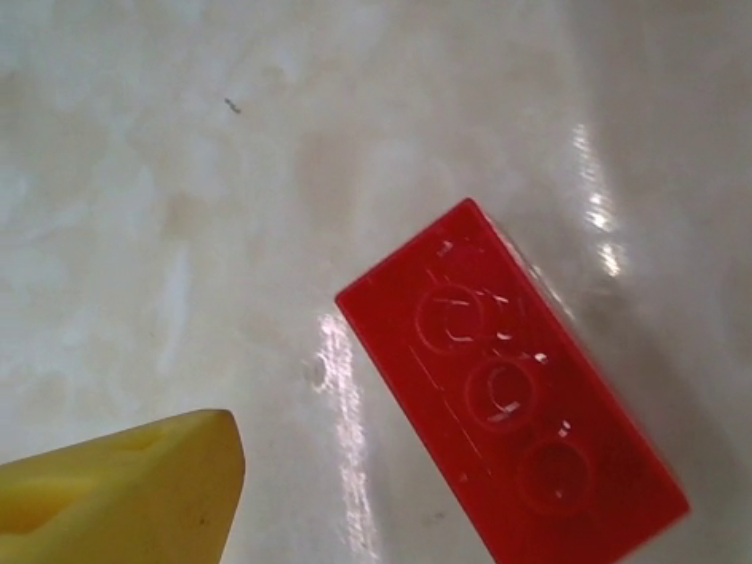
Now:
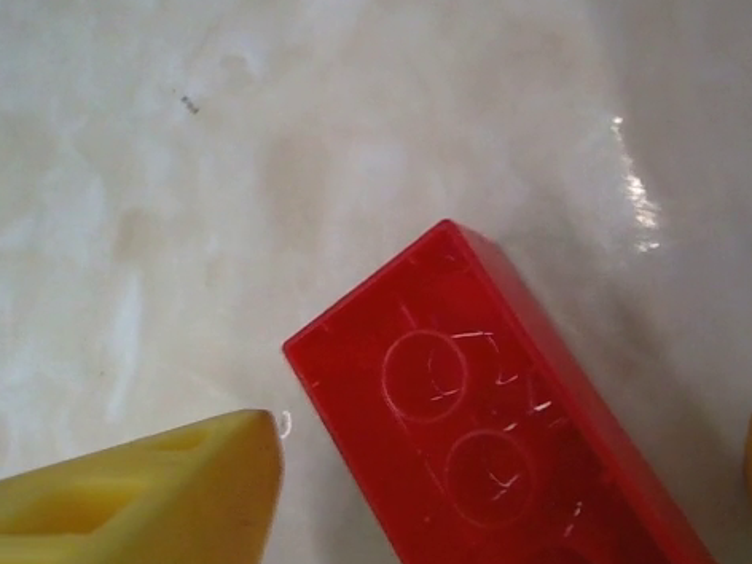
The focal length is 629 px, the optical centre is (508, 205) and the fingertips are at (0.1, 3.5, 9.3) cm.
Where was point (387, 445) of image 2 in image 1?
[420, 373]
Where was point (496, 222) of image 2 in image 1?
[497, 206]
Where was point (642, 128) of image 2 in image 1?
[615, 134]
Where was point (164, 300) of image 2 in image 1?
[210, 271]
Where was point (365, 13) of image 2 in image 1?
[386, 34]
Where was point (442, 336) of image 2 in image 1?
[466, 289]
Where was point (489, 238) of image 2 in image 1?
[495, 217]
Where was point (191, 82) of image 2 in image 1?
[233, 86]
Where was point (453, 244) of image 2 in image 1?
[473, 218]
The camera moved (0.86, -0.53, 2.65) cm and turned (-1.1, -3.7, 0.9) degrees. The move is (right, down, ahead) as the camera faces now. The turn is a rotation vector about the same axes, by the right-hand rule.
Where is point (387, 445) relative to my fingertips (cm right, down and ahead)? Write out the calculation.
Same point in image 1: (420, 373)
Lens distortion: small
Without the rotation = (420, 373) rotated by (1.1, 3.7, -0.9) degrees = (464, 360)
Parallax in y = 360 − 445 = -85 px
Pixels from centre = 360 − 205 = 155 px
Depth = (focal length × move down − pixels from centre × move ahead) ÷ parallax = (629 × (-0.53) − 155 × 2.65) ÷ (-85) = (-333.37 − 410.75) ÷ (-85) = -744.12 ÷ (-85) = 8.8 cm
Right of the camera = (x − centre x) × depth ÷ focal length = (387 − 508) × 8.8 ÷ 629 = -1.7 cm
Down from the camera = (y − centre y) × depth ÷ focal length = (445 − 205) × 8.8 ÷ 629 = 3.4 cm
From the fingertips = (right, down, depth) − fingertips = (-1.7, 3.4, 8.8) − (0.1, 3.5, 9.3) = (-1.8, -0.1, -0.5) cm
Between the fingers? yes
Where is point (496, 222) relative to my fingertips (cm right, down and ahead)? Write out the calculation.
Same point in image 1: (497, 206)
Lens distortion: small
Without the rotation = (497, 206) rotated by (1.1, 3.7, -0.9) degrees = (538, 194)
Parallax in x = 538 − 496 = 42 px
Pixels from centre = 538 − 508 = 30 px
Depth = (focal length × move right − pixels from centre × move ahead) ÷ parallax = (629 × 0.86 − 30 × 2.65) ÷ 42 = (540.94 − 79.5) ÷ 42 = 461.44 ÷ 42 = 11.0 cm
Right of the camera = (x − centre x) × depth ÷ focal length = (496 − 508) × 11.0 ÷ 629 = -0.2 cm
Down from the camera = (y − centre y) × depth ÷ focal length = (222 − 205) × 11.0 ÷ 629 = 0.3 cm
From the fingertips = (right, down, depth) − fingertips = (-0.2, 0.3, 11.0) − (0.1, 3.5, 9.3) = (-0.3, -3.2, 1.7) cm
Between the fingers? no
